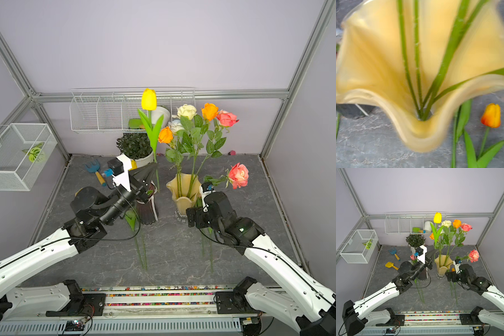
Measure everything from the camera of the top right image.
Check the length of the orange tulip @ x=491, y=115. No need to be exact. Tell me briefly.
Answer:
Around 43 millimetres, longest side.
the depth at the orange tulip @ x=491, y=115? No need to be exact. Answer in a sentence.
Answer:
It's 260 millimetres away.
